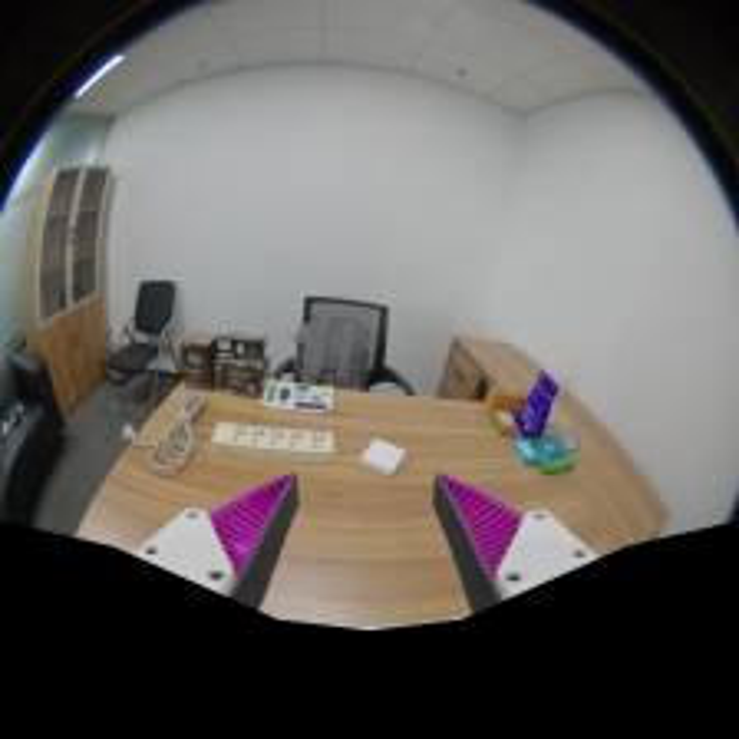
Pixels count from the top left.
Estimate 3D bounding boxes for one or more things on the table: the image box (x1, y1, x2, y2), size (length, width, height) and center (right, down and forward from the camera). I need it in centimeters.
1. white power strip: [211, 422, 337, 462], [27.0, 6.9, 3.5], [-20.6, 16.2, 57.9] cm
2. white square box: [360, 439, 406, 475], [7.6, 7.4, 2.8], [2.9, 19.5, 60.8] cm

